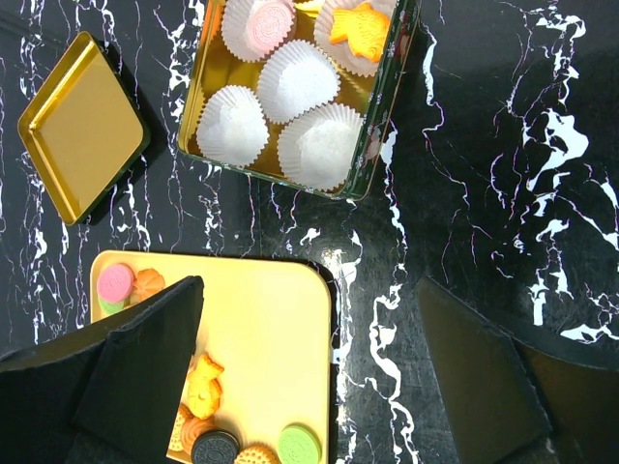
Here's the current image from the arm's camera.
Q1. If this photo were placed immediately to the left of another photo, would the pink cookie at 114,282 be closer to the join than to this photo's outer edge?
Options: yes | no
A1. no

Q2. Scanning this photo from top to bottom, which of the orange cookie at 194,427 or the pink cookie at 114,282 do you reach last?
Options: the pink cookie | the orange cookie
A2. the orange cookie

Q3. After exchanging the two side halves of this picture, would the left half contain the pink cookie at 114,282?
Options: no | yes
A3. no

